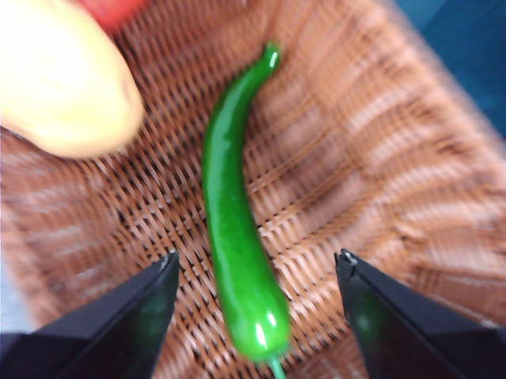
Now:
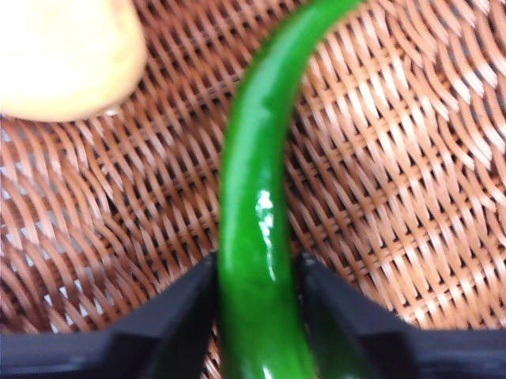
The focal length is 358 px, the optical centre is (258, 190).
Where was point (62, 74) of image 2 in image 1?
[90, 127]
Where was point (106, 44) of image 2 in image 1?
[117, 108]
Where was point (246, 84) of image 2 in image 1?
[211, 126]
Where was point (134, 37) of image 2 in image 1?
[134, 102]
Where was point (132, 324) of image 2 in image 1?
on the gripper
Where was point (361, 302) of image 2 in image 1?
on the gripper
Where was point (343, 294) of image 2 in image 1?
on the gripper
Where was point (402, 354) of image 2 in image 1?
on the gripper
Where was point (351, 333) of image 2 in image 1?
on the gripper
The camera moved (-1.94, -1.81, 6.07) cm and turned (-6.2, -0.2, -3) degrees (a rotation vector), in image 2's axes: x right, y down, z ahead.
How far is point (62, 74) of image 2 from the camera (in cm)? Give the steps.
Same point in image 1: (90, 127)
Lens distortion: small
With the camera's turn undone = (90, 127) rotated by (6.2, 0.2, 3) degrees = (92, 77)
Parallax in x = 92 - 62 = 30 px
Pixels from centre = 92 - 258 = -166 px
Depth = (focal length × move right - pixels from centre × move ahead) / parallax = (358 × (-1.94) - (-166) × 6.07) / 30 = (-694.52 - (-1007.62)) / 30 = 313.1 / 30 = 10.4 cm
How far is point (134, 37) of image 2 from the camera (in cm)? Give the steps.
Same point in image 1: (134, 102)
Lens distortion: small
With the camera's turn undone = (134, 102) rotated by (6.2, 0.2, 3) degrees = (137, 53)
Parallax in y = 53 - 37 = 16 px
Pixels from centre = 53 - 190 = -137 px
Depth = (focal length × move down - pixels from centre × move ahead) / parallax = (358 × (-1.81) - (-137) × 6.07) / 16 = (-647.98 - (-831.59)) / 16 = 183.61 / 16 = 11.5 cm
